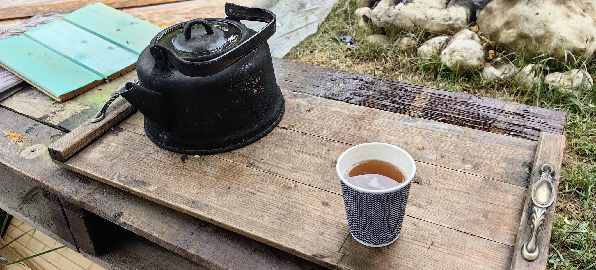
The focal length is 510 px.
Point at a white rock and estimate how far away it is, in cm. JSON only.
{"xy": [570, 79], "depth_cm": 98.1}
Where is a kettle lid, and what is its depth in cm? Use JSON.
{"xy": [201, 38], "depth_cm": 62.7}
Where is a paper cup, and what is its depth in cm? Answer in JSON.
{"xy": [376, 203], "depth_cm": 47.5}
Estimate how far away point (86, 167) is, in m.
0.646
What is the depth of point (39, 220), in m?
0.777
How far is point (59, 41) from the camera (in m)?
0.935
